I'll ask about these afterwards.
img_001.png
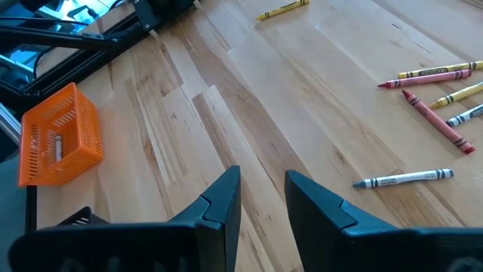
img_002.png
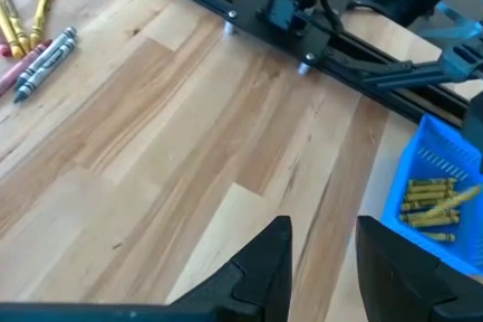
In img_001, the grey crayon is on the right.
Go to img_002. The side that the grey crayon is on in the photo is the left.
